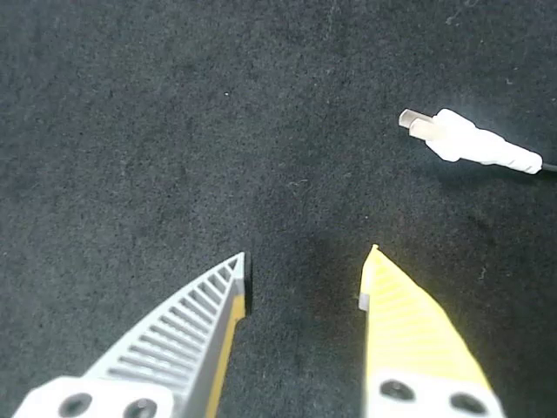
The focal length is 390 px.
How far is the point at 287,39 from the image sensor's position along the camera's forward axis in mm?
160

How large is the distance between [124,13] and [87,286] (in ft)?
0.369

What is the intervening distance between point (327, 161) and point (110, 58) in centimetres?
9.8

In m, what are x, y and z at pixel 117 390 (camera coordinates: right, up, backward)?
(-0.028, -0.035, -0.074)

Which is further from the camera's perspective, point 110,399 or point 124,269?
point 124,269

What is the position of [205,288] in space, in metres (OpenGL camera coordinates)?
(-0.018, -0.024, -0.111)

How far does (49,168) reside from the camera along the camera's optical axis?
0.162 metres

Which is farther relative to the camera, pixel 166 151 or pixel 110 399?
pixel 166 151

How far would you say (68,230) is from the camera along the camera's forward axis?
0.526 ft

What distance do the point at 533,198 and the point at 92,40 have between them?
186 mm

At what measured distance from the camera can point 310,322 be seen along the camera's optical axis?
6.04 inches

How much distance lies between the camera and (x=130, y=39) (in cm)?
16.4

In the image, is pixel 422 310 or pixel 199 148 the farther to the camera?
pixel 199 148

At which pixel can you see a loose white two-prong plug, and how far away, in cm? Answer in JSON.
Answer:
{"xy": [470, 142], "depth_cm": 14.4}

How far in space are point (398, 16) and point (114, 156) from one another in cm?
12.7

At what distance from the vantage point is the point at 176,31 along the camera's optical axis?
163mm

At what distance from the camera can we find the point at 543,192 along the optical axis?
15.2 centimetres

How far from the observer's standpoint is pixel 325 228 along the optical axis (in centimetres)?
15.5
